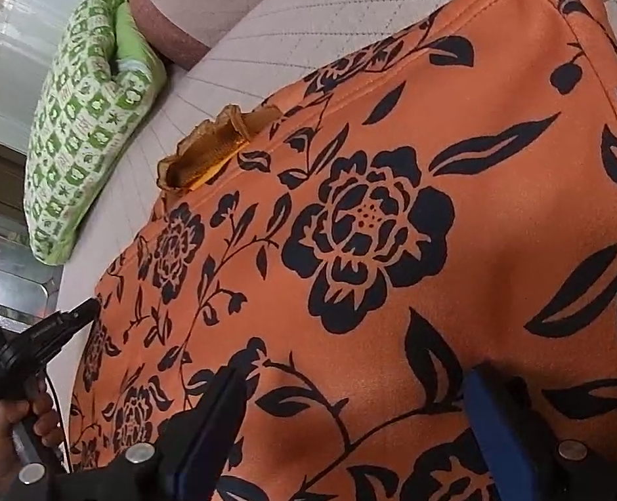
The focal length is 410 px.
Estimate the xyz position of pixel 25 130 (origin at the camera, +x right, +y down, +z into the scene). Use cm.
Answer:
(-107.7, -45.2, 119.7)

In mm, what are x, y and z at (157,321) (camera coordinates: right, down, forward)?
(-109, 50, 271)

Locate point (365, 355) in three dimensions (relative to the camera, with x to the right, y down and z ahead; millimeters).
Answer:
(19, 36, 133)

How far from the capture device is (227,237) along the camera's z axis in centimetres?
23.1

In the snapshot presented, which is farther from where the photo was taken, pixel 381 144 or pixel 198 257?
pixel 198 257

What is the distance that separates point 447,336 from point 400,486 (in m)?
0.050

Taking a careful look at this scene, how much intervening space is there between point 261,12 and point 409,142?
1.422 feet

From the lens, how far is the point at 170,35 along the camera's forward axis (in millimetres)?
592

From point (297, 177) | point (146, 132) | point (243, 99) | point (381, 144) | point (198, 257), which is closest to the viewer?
point (381, 144)

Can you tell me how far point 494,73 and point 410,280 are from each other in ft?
0.279

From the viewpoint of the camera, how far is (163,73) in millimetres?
633

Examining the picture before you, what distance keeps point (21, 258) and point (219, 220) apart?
51.82 inches

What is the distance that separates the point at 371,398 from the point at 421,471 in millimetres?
30

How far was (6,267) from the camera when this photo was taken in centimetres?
110.8

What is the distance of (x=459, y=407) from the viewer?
4.18 inches

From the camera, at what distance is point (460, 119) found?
0.446 ft

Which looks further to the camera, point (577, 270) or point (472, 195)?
point (472, 195)

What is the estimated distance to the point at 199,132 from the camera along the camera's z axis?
301 millimetres

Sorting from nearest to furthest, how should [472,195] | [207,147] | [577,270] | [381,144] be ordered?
[577,270] → [472,195] → [381,144] → [207,147]

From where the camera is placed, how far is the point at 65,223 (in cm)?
73.4

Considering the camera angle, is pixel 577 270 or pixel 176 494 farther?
pixel 577 270

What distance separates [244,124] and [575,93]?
0.696 ft

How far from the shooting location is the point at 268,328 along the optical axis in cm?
17.5
